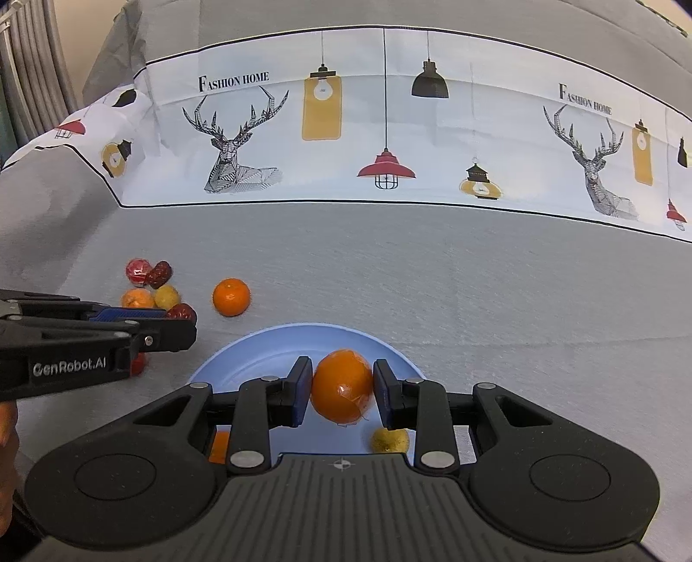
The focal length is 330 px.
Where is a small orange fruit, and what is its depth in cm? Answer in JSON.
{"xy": [342, 381], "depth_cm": 13.6}
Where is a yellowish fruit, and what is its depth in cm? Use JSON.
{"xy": [383, 442], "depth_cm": 19.6}
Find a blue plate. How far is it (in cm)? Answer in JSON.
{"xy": [272, 350], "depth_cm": 25.4}
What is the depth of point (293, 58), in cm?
41.8
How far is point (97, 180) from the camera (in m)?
0.37
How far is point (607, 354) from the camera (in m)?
0.24
